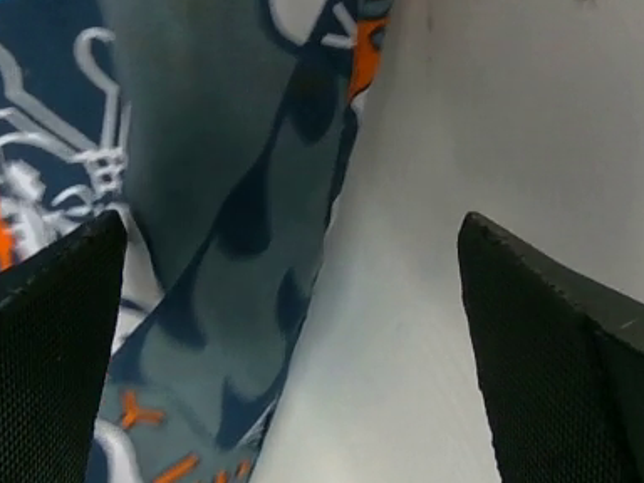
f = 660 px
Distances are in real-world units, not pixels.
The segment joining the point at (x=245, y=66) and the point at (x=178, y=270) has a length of 53 mm.
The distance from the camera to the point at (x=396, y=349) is 210 mm.
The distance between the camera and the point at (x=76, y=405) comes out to 123 mm.
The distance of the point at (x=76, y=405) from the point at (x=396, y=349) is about 112 mm.
